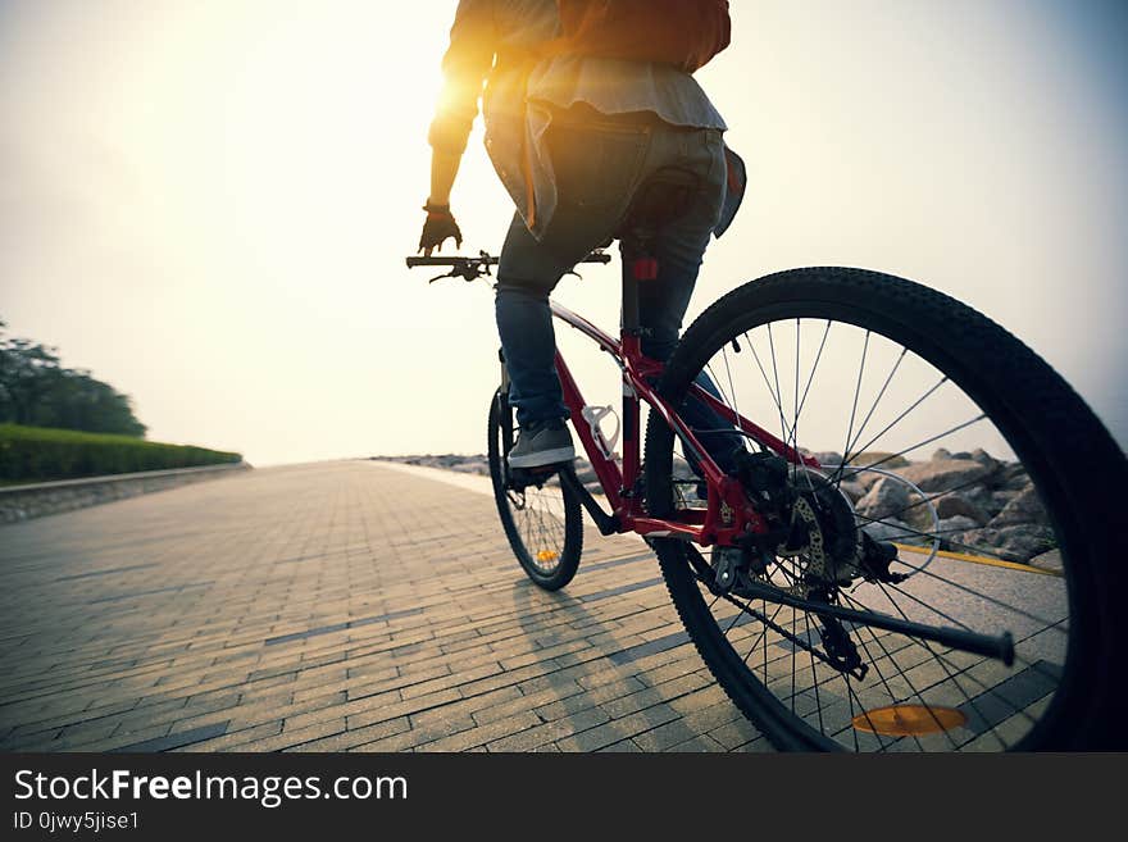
the gray sneaker at (542, 445) breadth: 0.11 m.
point-to-point distance the blue jeans at (590, 226)–the gray sneaker at (542, 445): 0.55 m.
breadth of the blue jeans at (590, 226): 0.43 m.
camera proximity the gray sneaker at (542, 445) vs the blue jeans at (590, 226): The blue jeans.
